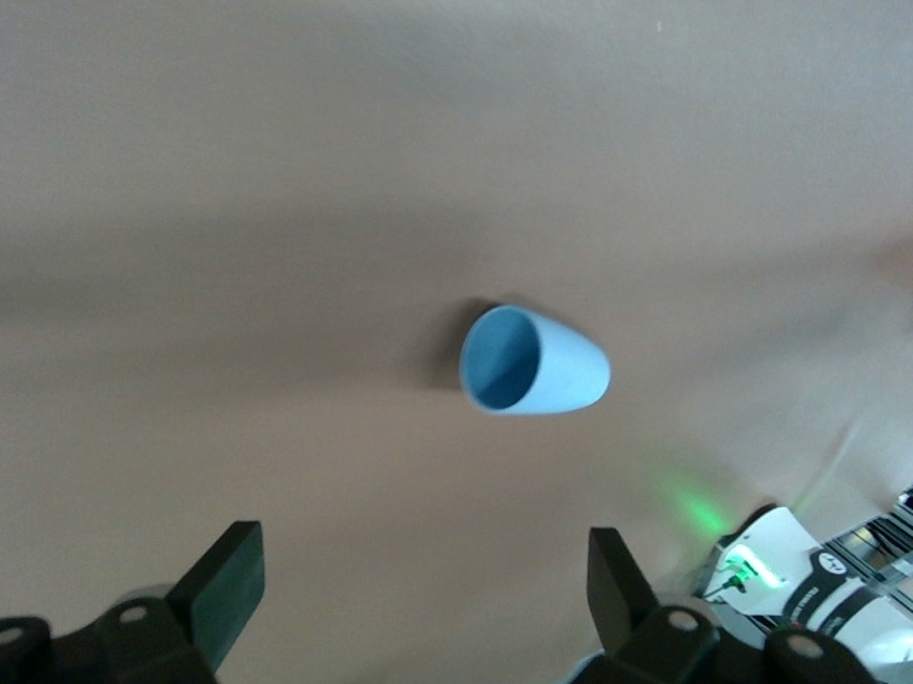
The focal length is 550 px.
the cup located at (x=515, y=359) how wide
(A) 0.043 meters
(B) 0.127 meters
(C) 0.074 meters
(C) 0.074 meters
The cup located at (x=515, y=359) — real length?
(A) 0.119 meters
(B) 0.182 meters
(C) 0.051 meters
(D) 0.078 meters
(A) 0.119 meters
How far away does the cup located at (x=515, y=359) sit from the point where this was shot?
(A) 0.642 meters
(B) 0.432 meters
(B) 0.432 meters
